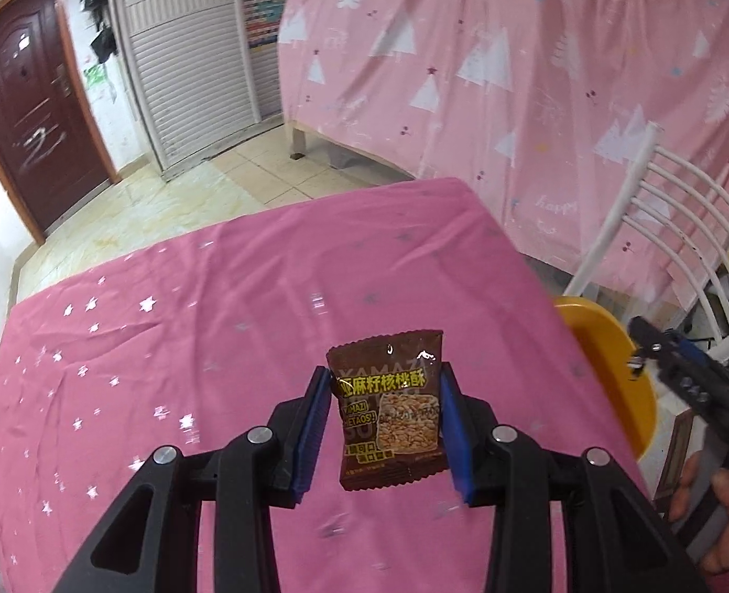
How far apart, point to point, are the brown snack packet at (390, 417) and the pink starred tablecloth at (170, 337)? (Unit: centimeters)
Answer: 17.9
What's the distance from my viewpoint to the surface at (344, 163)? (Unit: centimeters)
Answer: 165.6
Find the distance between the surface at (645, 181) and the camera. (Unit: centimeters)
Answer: 35.9
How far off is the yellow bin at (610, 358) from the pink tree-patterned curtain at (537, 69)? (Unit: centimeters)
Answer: 85.1
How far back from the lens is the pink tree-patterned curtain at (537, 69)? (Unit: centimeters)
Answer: 67.5
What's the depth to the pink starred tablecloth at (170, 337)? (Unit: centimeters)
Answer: 20.2
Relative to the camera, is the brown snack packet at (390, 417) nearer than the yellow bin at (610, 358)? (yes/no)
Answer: yes
